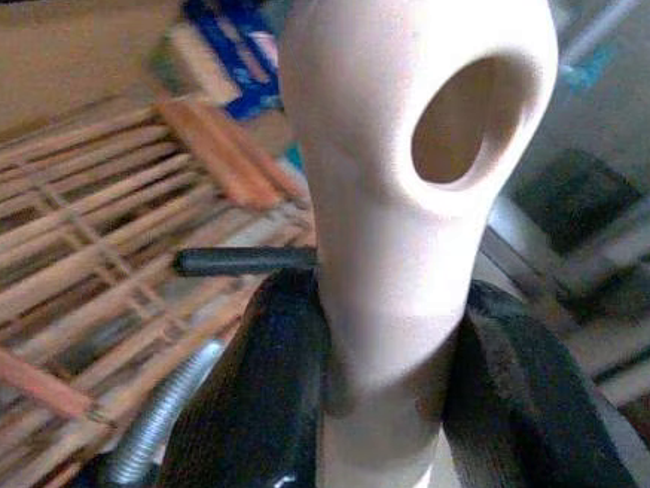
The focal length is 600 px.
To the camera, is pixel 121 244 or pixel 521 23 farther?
pixel 121 244

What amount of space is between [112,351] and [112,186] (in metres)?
0.18

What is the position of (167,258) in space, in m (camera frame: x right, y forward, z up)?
(-0.155, 0.592, -0.014)

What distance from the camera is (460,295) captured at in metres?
0.08

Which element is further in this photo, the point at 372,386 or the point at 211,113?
the point at 211,113

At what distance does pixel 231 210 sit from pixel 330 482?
599mm

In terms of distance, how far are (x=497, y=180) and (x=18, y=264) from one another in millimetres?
525

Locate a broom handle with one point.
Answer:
(414, 142)

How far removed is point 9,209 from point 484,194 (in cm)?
56.4

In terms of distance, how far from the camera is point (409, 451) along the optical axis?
0.304ft

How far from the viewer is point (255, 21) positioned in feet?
2.95

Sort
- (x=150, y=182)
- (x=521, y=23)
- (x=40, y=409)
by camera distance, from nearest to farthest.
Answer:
(x=521, y=23), (x=40, y=409), (x=150, y=182)

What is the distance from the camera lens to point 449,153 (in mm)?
68

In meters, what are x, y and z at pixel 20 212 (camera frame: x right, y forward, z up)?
(-0.280, 0.550, 0.029)

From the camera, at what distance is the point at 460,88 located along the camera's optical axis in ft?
0.21

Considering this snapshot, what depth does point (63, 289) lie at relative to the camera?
20.39 inches

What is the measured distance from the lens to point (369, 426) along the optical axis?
8.7cm

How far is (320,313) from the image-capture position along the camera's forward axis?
8.0 cm
